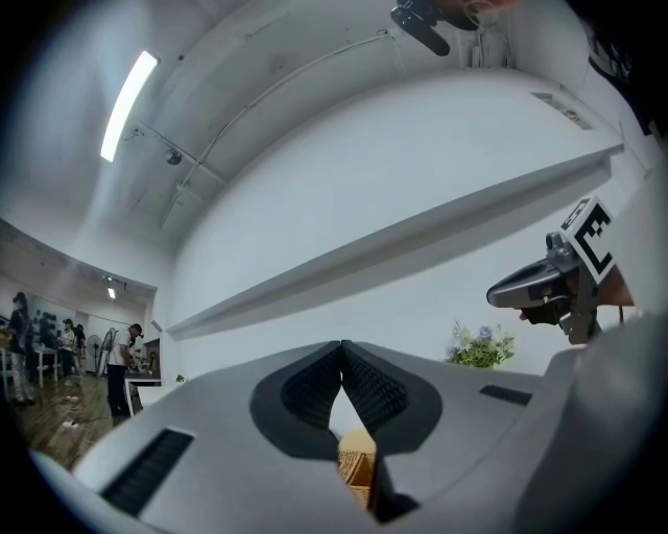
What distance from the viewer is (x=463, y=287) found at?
50.4 centimetres

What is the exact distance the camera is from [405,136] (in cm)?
63.9

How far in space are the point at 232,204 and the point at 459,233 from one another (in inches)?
66.89

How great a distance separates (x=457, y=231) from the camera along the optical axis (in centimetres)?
56.5

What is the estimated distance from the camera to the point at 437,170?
51.2 centimetres

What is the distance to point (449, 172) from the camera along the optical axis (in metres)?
0.488

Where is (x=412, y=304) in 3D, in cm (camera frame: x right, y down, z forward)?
(30.0, 15.0, 57.4)

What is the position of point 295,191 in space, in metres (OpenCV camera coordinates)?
(-0.234, -0.432, 0.846)

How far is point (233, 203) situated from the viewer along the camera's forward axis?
4.097 ft

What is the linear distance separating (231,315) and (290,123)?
6.106ft

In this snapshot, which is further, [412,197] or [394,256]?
[394,256]

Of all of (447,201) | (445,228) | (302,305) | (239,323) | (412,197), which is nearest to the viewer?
(447,201)

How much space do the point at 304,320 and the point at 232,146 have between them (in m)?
1.889

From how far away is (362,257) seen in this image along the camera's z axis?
0.712 m

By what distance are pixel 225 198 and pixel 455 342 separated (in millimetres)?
2072

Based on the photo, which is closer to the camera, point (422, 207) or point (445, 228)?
point (422, 207)

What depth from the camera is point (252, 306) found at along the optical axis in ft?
3.117

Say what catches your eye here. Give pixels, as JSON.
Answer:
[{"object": "wicker box", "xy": [355, 467]}]
